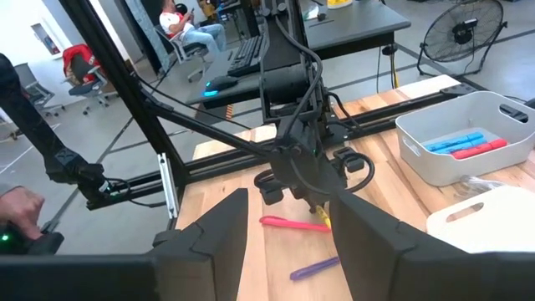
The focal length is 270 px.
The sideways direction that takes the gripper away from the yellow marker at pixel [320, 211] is left.
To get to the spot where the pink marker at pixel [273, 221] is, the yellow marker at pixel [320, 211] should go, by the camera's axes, 8.5 cm left, 2.1 cm down and 1.6 cm forward.
